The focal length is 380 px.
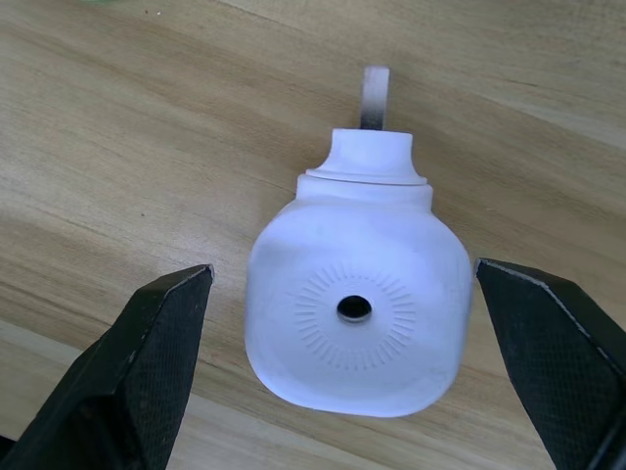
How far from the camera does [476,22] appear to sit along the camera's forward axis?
0.350 ft

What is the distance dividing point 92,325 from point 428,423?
5.08 inches

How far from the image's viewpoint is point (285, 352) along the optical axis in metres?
0.09

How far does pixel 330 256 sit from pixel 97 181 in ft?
0.29

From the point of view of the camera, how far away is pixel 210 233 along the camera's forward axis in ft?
0.42

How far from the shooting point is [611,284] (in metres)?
0.12

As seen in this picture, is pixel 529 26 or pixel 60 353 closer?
pixel 529 26

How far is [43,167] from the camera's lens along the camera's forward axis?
0.13 m

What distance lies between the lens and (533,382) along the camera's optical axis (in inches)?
2.97

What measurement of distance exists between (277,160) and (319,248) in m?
0.04

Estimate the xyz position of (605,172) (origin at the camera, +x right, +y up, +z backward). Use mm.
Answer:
(89, 19, -114)

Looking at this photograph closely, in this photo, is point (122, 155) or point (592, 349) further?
point (122, 155)

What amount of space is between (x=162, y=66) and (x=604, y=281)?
6.12 inches

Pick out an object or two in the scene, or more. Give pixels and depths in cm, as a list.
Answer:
- heater (356, 309): 9.0 cm

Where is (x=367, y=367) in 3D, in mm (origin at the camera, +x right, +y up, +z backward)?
(13, -31, -88)

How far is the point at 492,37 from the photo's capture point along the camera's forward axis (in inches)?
4.23

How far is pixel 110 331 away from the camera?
0.07 metres
